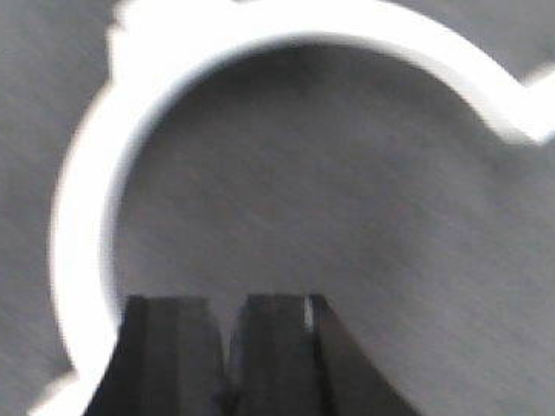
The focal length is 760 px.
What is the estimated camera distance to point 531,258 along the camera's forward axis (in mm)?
197

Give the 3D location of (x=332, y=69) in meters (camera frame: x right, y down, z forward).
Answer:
(0.014, -0.035, 0.191)

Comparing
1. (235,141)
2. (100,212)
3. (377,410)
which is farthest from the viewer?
(235,141)

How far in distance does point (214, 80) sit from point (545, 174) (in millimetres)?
85

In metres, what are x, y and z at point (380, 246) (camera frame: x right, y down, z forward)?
(0.026, 0.010, 0.196)

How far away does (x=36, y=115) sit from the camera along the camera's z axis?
191 mm

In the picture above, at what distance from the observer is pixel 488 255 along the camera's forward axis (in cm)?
19.7

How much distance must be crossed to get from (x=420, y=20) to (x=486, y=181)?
46 mm

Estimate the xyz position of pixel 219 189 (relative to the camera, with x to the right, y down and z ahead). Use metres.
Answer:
(-0.015, -0.005, 0.194)

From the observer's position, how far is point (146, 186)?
0.194 metres

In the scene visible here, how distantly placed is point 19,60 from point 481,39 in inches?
4.60

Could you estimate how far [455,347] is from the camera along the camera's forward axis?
199mm

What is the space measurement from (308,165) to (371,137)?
17 mm

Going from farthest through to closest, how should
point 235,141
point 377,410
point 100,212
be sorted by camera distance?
1. point 235,141
2. point 100,212
3. point 377,410

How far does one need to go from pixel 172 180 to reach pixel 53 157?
0.104ft

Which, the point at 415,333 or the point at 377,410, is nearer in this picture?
the point at 377,410

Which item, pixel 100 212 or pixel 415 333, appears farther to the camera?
pixel 415 333

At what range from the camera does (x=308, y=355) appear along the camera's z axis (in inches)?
3.76

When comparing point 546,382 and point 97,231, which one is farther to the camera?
point 546,382

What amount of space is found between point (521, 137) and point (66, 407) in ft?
0.423

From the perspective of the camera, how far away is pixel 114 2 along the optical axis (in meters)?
0.188

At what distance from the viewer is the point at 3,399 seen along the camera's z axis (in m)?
0.199

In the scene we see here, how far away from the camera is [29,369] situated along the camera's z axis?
0.651ft
